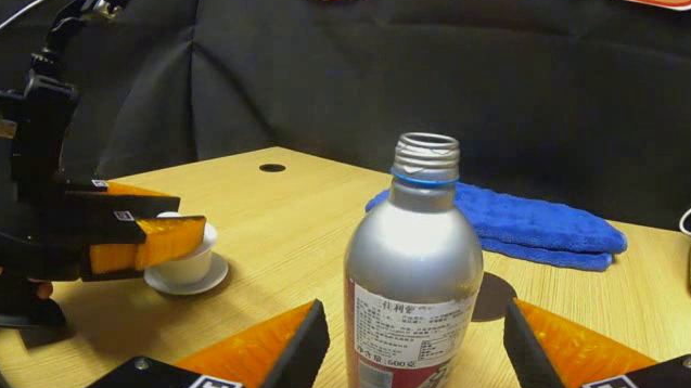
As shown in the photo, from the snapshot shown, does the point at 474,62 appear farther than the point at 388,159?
No

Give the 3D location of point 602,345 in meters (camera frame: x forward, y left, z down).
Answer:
(0.090, -0.088, 0.067)

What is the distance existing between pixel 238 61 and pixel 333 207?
0.572 metres

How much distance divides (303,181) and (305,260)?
0.269 m

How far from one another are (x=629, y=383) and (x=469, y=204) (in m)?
0.435

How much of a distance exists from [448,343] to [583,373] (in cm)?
7.1

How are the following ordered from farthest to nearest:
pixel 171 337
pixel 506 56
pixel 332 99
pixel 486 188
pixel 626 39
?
pixel 332 99 → pixel 486 188 → pixel 506 56 → pixel 626 39 → pixel 171 337

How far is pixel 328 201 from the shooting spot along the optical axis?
54.4 centimetres

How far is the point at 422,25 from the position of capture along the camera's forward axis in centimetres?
50.2

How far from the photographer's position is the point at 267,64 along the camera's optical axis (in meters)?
0.757

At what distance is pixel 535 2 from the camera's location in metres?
0.374

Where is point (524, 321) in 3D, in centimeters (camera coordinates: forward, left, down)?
(12.1, -7.0, 6.3)

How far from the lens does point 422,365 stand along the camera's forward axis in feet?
0.483

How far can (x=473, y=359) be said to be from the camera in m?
0.236

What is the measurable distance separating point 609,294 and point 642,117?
11.51 inches

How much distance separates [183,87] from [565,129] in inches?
37.35

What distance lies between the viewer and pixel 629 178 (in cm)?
39.9

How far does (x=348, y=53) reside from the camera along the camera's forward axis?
614 millimetres

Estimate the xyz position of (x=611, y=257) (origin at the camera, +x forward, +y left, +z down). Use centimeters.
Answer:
(32.8, -31.6, 10.0)

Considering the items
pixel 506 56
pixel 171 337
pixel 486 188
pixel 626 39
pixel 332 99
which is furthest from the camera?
pixel 332 99

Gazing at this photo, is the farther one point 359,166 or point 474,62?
point 359,166

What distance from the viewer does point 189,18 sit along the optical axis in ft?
2.674

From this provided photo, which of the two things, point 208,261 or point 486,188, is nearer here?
point 208,261
